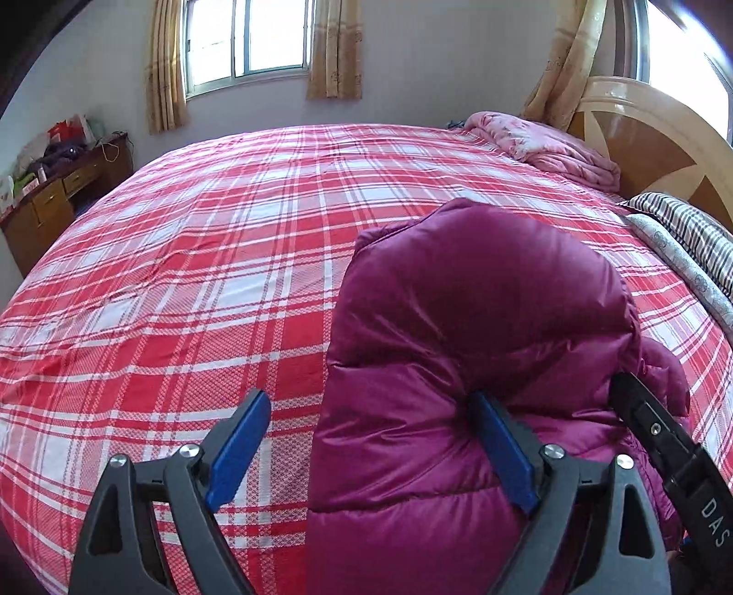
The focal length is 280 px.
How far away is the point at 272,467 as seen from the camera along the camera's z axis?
13.6 centimetres

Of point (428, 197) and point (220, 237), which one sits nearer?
point (220, 237)

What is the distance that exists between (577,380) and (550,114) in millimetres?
1568

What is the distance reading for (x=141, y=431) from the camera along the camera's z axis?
13.3 cm

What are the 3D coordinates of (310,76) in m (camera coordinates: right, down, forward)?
(-0.386, -1.602, 1.352)

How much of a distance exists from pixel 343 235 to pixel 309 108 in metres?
1.90

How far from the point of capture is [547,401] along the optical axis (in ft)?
0.33

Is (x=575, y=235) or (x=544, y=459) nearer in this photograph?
(x=544, y=459)

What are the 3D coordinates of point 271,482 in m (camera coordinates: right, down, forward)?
(-0.054, 0.093, 0.130)

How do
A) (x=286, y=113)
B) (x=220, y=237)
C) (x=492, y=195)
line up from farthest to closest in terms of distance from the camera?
1. (x=286, y=113)
2. (x=492, y=195)
3. (x=220, y=237)

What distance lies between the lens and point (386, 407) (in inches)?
3.90

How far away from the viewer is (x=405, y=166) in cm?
50.9

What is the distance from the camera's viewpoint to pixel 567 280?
96mm

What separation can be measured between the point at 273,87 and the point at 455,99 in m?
1.32

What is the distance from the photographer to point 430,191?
1.352 ft

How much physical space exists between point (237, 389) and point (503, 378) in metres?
0.16

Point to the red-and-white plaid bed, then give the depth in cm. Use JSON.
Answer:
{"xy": [192, 256], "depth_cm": 27.0}

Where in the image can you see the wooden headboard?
(659, 151)

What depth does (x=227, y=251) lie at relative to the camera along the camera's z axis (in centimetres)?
27.6
